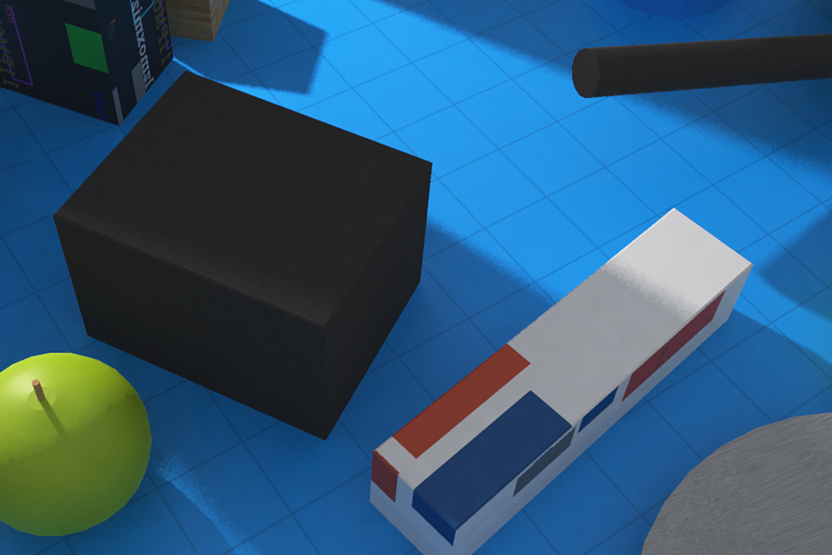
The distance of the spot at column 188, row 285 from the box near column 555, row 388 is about 6 in.
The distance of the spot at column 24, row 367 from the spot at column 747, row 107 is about 15 in.
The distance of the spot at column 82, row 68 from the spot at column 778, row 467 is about 14 in.
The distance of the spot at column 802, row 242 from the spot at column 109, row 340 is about 13 in.
